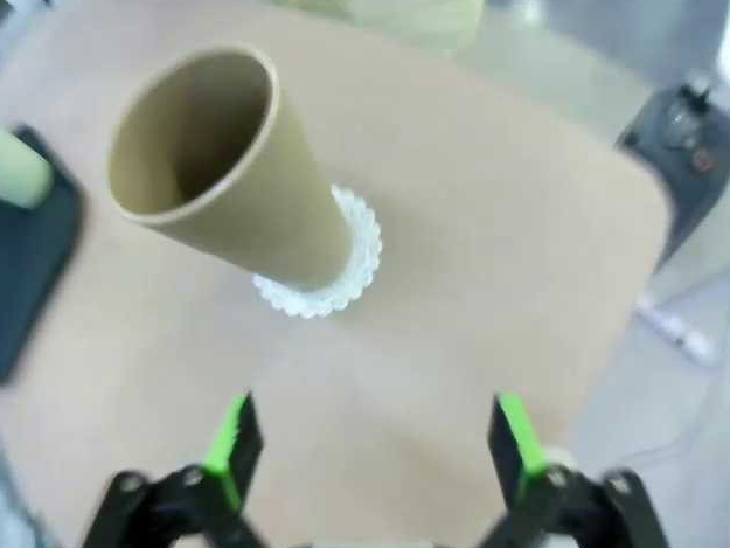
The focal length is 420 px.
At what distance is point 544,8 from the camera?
52.14 inches

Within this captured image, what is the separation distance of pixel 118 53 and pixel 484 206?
50.2cm

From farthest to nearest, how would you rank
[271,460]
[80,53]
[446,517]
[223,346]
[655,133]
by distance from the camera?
[655,133] > [80,53] > [223,346] > [271,460] > [446,517]

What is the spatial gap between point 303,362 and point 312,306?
0.039 meters

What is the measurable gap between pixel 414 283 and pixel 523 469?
0.623 feet

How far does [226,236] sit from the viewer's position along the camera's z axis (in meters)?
0.163

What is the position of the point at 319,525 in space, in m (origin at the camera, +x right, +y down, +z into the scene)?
(-0.031, 0.167, 0.248)

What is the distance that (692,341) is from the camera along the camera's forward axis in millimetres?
929

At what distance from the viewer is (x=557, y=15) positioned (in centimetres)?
130.2

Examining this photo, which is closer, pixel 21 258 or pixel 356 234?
pixel 356 234

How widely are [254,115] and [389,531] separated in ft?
0.854

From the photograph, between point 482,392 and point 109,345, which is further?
point 109,345

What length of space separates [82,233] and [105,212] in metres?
0.037

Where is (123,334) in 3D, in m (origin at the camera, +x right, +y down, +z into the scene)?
(-0.205, 0.051, 0.318)

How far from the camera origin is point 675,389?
35.89 inches

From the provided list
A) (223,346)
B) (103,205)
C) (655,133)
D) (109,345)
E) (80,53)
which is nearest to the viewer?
(223,346)

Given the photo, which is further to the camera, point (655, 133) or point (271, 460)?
point (655, 133)

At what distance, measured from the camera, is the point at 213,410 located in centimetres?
28.4

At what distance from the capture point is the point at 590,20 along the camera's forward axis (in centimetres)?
126.7

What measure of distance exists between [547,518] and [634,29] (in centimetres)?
181.9

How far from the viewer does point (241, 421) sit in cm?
11.5

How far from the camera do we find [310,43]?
356 millimetres

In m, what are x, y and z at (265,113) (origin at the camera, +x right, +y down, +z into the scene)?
(-0.050, -0.081, 0.201)
